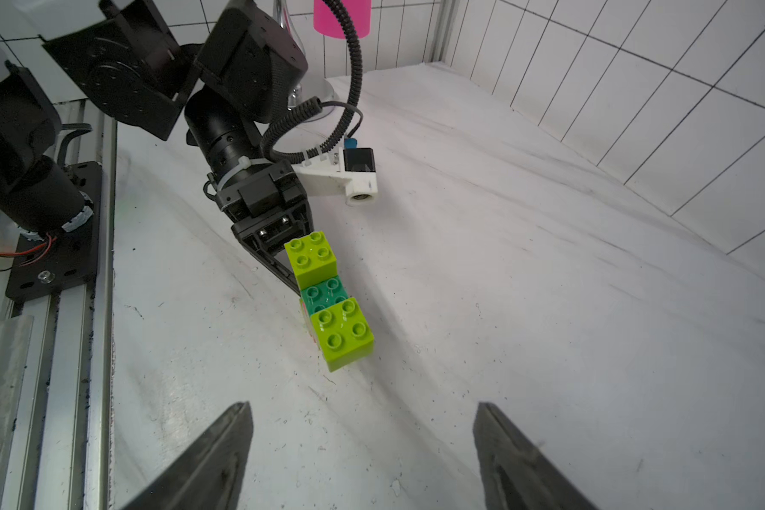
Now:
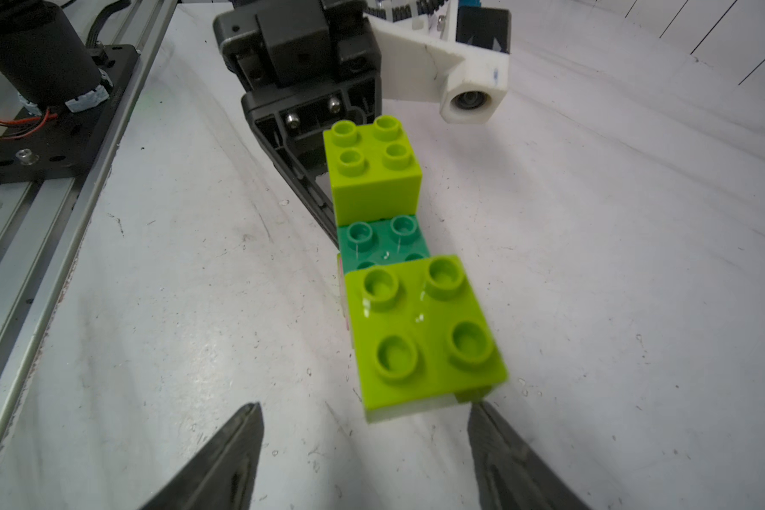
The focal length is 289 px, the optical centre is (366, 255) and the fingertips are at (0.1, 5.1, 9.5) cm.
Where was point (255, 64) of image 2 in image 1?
[237, 208]
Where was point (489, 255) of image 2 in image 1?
[392, 276]
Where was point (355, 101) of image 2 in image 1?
[297, 216]
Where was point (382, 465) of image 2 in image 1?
[346, 410]
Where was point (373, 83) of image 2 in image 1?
[305, 205]
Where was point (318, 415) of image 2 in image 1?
[305, 395]
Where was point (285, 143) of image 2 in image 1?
[261, 246]
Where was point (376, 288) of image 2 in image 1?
[323, 318]
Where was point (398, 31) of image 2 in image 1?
[312, 171]
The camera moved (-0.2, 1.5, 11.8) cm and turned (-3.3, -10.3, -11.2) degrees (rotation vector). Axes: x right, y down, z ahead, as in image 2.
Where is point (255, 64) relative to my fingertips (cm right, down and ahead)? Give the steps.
Same point in image 1: (237, 208)
Lens distortion: small
With the camera's turn undone = (237, 208) rotated by (3.3, 10.3, 11.2) degrees = (306, 176)
Shift in y = 176 − 64 = 112 px
Pixels from centre = 176 − 255 = -79 px
Depth = (focal length × move down − pixels from centre × move ahead) ÷ shift = (289 × 1.5 − (-79) × 11.8) ÷ 112 = (433.5 − (-932.2)) ÷ 112 = 1365.7 ÷ 112 = 12.2 cm
Right of the camera ≈ -4.7 cm
Down from the camera ≈ -7.6 cm
Offset = (right, down, depth) − fingertips = (-4.7, -7.6, 12.2) − (0.1, 5.1, 9.5) = (-4.8, -12.7, 2.7) cm
Would closing now pinch that exact spot? no
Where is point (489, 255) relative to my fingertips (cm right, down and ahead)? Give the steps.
Same point in image 1: (392, 276)
Lens distortion: small
With the camera's turn undone = (392, 276) rotated by (3.3, 10.3, 11.2) degrees = (442, 270)
Shift in x = 442 − 489 = -47 px
Pixels from centre = 442 − 366 = 76 px
Depth = (focal length × move right − pixels from centre × move ahead) ÷ shift = (289 × (-0.2) − 76 × 11.8) ÷ (-47) = (-57.8 − 896.8) ÷ (-47) = -954.6 ÷ (-47) = 20.3 cm
Right of the camera = (x − centre x) × depth ÷ focal length = (489 − 366) × 20.3 ÷ 289 = 8.6 cm
Down from the camera = (y − centre y) × depth ÷ focal length = (255 − 255) × 20.3 ÷ 289 = 0.0 cm
Offset = (right, down, depth) − fingertips = (8.6, 0.0, 20.3) − (0.1, 5.1, 9.5) = (8.5, -5.1, 10.8) cm
Would closing now pinch that exact spot? no
